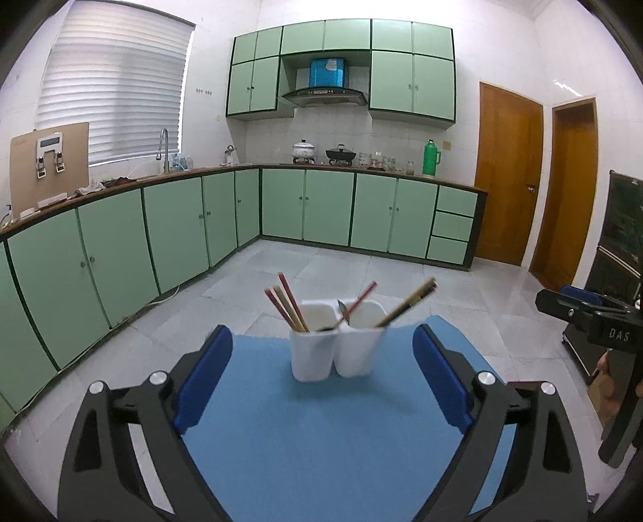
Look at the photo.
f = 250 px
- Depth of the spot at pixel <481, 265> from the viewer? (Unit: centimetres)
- 225.9 centimetres
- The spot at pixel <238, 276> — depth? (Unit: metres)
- 1.771 metres
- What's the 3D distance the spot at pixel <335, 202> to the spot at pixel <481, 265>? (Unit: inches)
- 66.3 inches
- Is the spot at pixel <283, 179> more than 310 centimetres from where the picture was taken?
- no
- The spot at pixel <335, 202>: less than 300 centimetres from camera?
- yes
